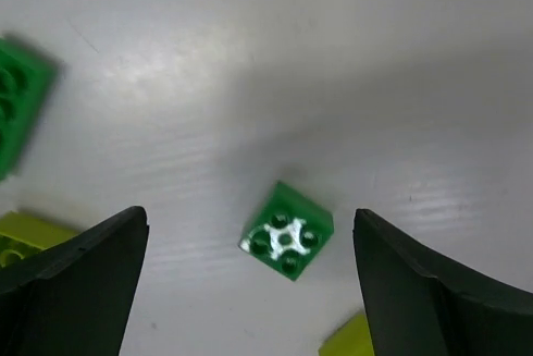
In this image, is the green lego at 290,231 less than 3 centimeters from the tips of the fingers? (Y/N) N
